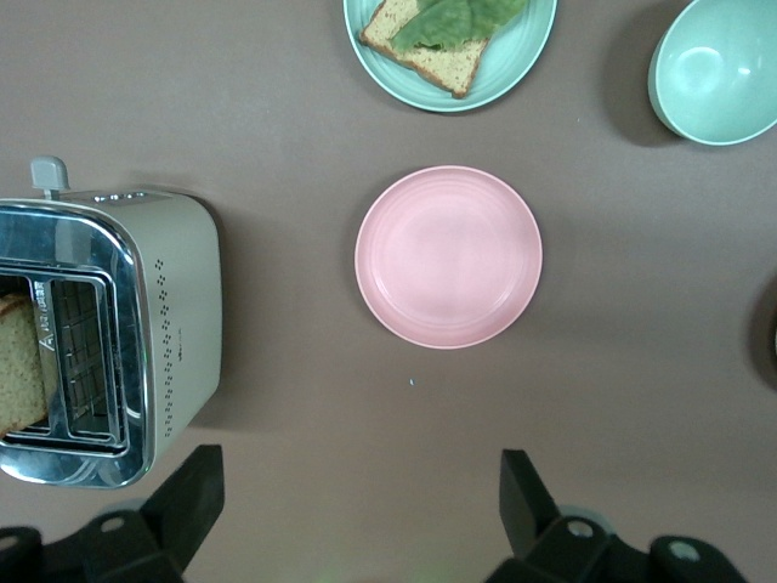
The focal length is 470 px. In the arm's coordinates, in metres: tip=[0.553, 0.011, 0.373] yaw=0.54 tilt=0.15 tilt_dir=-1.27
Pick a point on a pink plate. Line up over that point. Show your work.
Pink plate: at (449, 245)
Where the gripper would land: (394, 274)
Gap right in the image ≈ 0.061 m
Gap up in the image ≈ 0.032 m
Image right, in the arm's axes = (cos(yaw), sin(yaw)) = (cos(0.54), sin(0.54)) = (0.858, 0.514)
Image up, in the arm's axes = (-sin(yaw), cos(yaw)) = (-0.514, 0.858)
Move = gap right × image right + gap up × image up = 0.061 × (0.858, 0.514) + 0.032 × (-0.514, 0.858) = (0.036, 0.059) m
Goal = tip + move = (0.553, 0.011) + (0.036, 0.059) = (0.589, 0.070) m
Length of the move = √(0.036² + 0.059²) = 0.069 m
Lined up already (within 0.02 m)? 0.069 ≥ 0.02, so no
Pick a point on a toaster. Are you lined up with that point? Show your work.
Toaster: at (117, 267)
Where the gripper would land: (394, 274)
Gap right in the image ≈ -0.204 m
Gap up in the image ≈ 0.042 m
Image right, in the arm's axes = (cos(yaw), sin(yaw)) = (cos(0.54), sin(0.54)) = (0.858, 0.514)
Image up, in the arm's axes = (-sin(yaw), cos(yaw)) = (-0.514, 0.858)
Move = gap right × image right + gap up × image up = -0.204 × (0.858, 0.514) + 0.042 × (-0.514, 0.858) = (-0.197, -0.069) m
Goal = tip + move = (0.553, 0.011) + (-0.197, -0.069) = (0.356, -0.058) m
Length of the move = √((-0.197)² + (-0.069)²) = 0.209 m
Lined up (within 0.02 m)? 0.209 ≥ 0.02, so no
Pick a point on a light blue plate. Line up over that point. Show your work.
Light blue plate: at (511, 54)
Where the gripper would land: (394, 274)
Gap right in the image ≈ 0.119 m
Gap up in the image ≈ 0.222 m
Image right, in the arm's axes = (cos(yaw), sin(yaw)) = (cos(0.54), sin(0.54)) = (0.858, 0.514)
Image up, in the arm's axes = (-sin(yaw), cos(yaw)) = (-0.514, 0.858)
Move = gap right × image right + gap up × image up = 0.119 × (0.858, 0.514) + 0.222 × (-0.514, 0.858) = (-0.012, 0.252) m
Goal = tip + move = (0.553, 0.011) + (-0.012, 0.252) = (0.541, 0.263) m
Length of the move = √((-0.012)² + 0.252²) = 0.252 m
Lined up already (within 0.02 m)? 0.252 ≥ 0.02, so no
